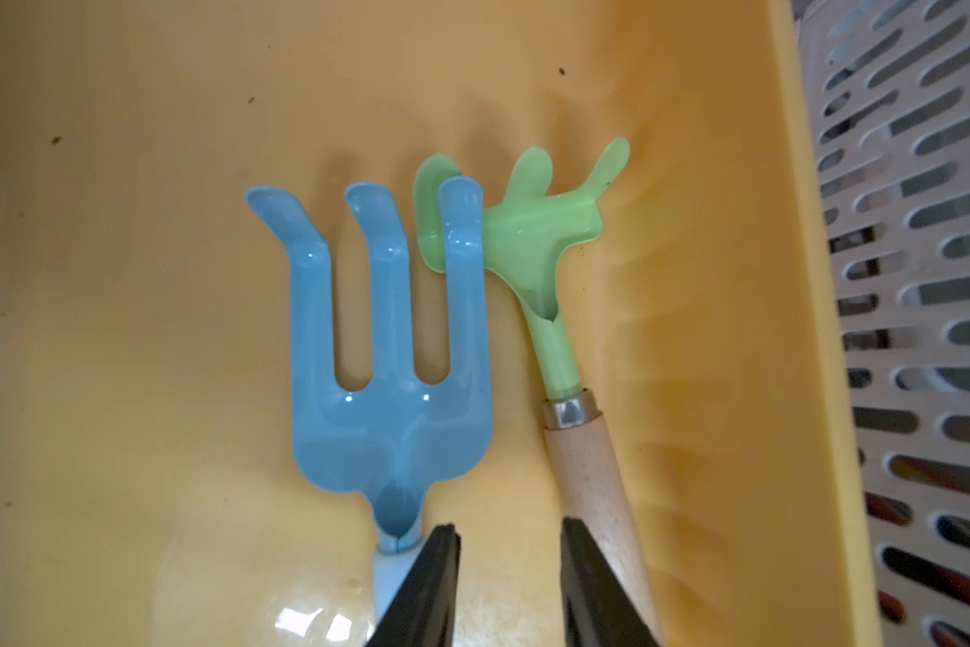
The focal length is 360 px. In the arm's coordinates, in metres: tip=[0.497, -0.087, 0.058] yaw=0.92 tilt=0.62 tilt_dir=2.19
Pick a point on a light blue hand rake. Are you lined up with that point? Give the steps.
Light blue hand rake: at (386, 439)
Where the gripper would land if it went straight down: (488, 493)
Gap right in the image ≈ -0.035 m
Gap up in the image ≈ 0.020 m
Image right, in the arm's axes = (cos(yaw), sin(yaw)) = (cos(0.92), sin(0.92)) = (0.606, 0.796)
Image up, in the arm's axes = (-sin(yaw), cos(yaw)) = (-0.796, 0.606)
Move = gap right * image right + gap up * image up = -0.035 * (0.606, 0.796) + 0.020 * (-0.796, 0.606) = (-0.037, -0.016) m
Goal = tip + move = (0.497, -0.087) + (-0.037, -0.016) = (0.460, -0.103) m
Distance to move = sqrt((-0.037)^2 + (-0.016)^2) = 0.040 m
Lined up (within 0.02 m)? 0.040 >= 0.02, so no
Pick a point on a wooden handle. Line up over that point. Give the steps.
Wooden handle: at (580, 448)
Where the gripper would land if it went straight down: (488, 493)
Gap right in the image ≈ 0.030 m
Gap up in the image ≈ 0.015 m
Image right, in the arm's axes = (cos(yaw), sin(yaw)) = (cos(0.92), sin(0.92)) = (0.606, 0.796)
Image up, in the arm's axes = (-sin(yaw), cos(yaw)) = (-0.796, 0.606)
Move = gap right * image right + gap up * image up = 0.030 * (0.606, 0.796) + 0.015 * (-0.796, 0.606) = (0.006, 0.033) m
Goal = tip + move = (0.497, -0.087) + (0.006, 0.033) = (0.503, -0.054) m
Distance to move = sqrt(0.006^2 + 0.033^2) = 0.034 m
Lined up already (within 0.02 m)? 0.034 >= 0.02, so no
